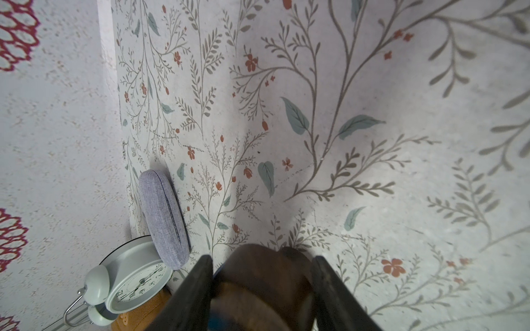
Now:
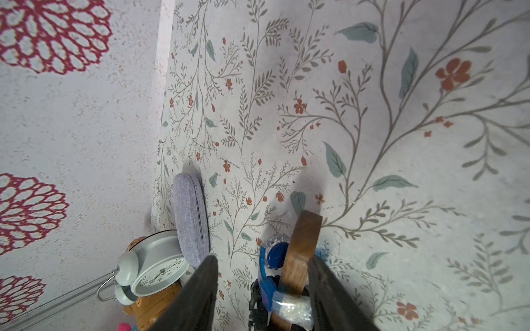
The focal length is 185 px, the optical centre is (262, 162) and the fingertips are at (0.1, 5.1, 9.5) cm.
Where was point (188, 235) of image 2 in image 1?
[162, 237]
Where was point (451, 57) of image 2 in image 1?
out of view
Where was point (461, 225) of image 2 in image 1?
[437, 155]
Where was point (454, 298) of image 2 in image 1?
[439, 241]
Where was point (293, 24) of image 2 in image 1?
out of view
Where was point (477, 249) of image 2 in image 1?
[458, 178]
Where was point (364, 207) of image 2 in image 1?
[333, 161]
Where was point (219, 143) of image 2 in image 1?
[179, 129]
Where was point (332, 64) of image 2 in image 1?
[276, 2]
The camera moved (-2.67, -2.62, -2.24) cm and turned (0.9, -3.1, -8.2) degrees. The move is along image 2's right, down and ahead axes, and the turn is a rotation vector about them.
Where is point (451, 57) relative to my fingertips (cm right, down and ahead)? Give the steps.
In image 1: out of view, so can't triangulate
Depth by eye ≈ 11.2 cm
Right of the camera ≈ 11.4 cm
Down from the camera ≈ -5.9 cm
From the fingertips = (right, down, depth) − fingertips = (11.4, -5.9, 11.2) − (0.1, 5.1, 9.5) = (11.3, -11.0, 1.7) cm
Between the fingers? no
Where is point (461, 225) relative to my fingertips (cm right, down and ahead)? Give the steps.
In image 1: (437, 155)
Lens distortion: small, but non-square pixels can throw off triangulation
Depth by eye ≈ 11.9 cm
Right of the camera ≈ 12.8 cm
Down from the camera ≈ 3.8 cm
From the fingertips = (right, down, depth) − fingertips = (12.8, 3.8, 11.9) − (0.1, 5.1, 9.5) = (12.7, -1.3, 2.4) cm
Between the fingers? no
